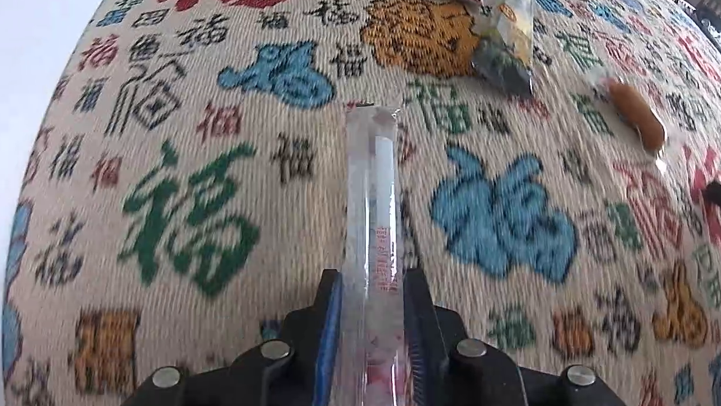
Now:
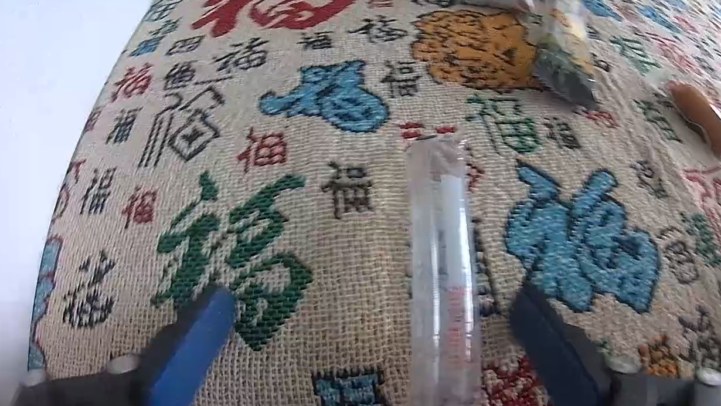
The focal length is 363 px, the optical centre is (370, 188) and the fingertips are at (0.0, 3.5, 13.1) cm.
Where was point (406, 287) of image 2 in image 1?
[341, 246]
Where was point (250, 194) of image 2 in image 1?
[207, 161]
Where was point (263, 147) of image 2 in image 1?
[219, 119]
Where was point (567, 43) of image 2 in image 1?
[509, 36]
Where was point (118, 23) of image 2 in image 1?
out of view
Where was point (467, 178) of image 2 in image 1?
[400, 153]
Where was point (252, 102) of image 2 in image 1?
[212, 77]
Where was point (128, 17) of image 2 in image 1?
out of view
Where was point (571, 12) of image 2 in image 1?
[519, 7]
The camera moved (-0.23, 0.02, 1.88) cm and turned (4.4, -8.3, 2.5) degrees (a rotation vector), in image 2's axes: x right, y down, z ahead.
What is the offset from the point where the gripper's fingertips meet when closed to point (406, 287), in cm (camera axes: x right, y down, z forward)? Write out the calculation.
In image 1: (341, 246)
Lens distortion: too large to triangulate
Estimated depth: about 11.8 cm
Right of the camera = (x - centre x) * depth / focal length = (406 - 370) * 11.8 / 363 = 1.2 cm
Down from the camera = (y - centre y) * depth / focal length = (287 - 188) * 11.8 / 363 = 3.2 cm
Offset = (right, down, depth) - fingertips = (1.2, 3.2, 11.8) - (0.0, 3.5, 13.1) = (1.2, -0.3, -1.3) cm
If I closed now, would that point be between the fingertips? yes
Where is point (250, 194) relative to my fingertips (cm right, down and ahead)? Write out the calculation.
In image 1: (207, 161)
Lens distortion: too large to triangulate
Estimated depth: about 14.0 cm
Right of the camera: about -4.8 cm
Down from the camera: about 0.2 cm
Offset = (right, down, depth) - fingertips = (-4.8, 0.2, 14.0) - (0.0, 3.5, 13.1) = (-4.8, -3.3, 0.9) cm
If I closed now, would that point be between the fingertips? no
